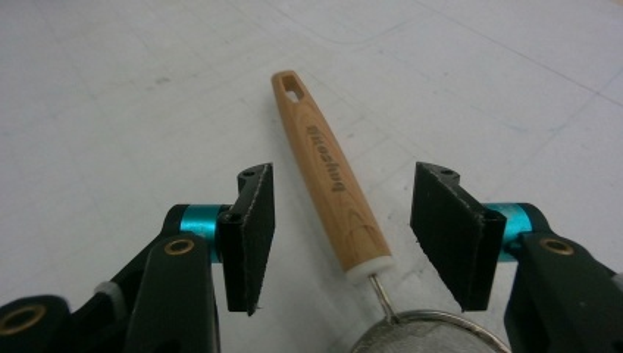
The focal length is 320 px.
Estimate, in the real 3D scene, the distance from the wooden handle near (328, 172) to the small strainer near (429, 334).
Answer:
Approximately 7.3cm.
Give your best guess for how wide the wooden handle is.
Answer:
It's about 2.1cm across.
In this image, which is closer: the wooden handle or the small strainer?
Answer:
It looks like the small strainer is nearer.
